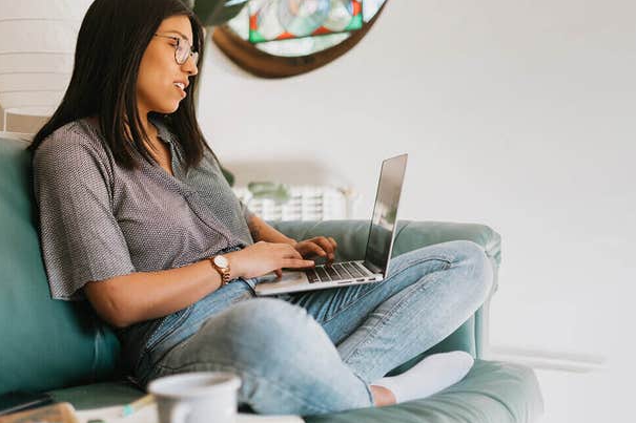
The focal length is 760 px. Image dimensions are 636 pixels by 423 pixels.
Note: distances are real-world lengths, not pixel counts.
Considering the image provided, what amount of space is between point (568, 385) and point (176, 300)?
1.36 metres

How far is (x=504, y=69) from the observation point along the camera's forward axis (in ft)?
7.17

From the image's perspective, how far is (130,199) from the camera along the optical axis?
3.90 ft

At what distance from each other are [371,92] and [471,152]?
39cm

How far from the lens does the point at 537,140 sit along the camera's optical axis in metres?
2.14

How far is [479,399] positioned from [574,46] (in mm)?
1274

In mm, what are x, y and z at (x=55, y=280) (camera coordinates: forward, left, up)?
(1134, 399, -105)

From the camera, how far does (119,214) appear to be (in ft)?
3.88

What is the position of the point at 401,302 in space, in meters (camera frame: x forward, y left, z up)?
(1.26, -0.14, -0.15)

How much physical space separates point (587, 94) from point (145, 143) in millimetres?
1297

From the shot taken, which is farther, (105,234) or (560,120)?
(560,120)

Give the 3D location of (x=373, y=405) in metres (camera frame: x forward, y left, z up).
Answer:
(1.06, -0.08, -0.27)

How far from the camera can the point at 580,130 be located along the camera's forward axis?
208 centimetres

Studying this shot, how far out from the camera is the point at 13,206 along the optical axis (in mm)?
1167

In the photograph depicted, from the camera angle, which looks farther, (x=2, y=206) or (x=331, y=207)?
(x=331, y=207)

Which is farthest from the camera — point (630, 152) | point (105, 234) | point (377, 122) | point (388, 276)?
point (377, 122)

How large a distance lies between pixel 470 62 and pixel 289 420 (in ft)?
5.12

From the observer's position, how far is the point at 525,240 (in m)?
2.16

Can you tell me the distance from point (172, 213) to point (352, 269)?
334mm

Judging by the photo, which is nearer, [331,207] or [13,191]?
[13,191]

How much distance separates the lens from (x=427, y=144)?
90.8 inches

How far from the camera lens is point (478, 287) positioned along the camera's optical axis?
1.31 meters

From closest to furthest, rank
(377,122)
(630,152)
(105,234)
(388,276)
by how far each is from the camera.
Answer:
1. (105,234)
2. (388,276)
3. (630,152)
4. (377,122)
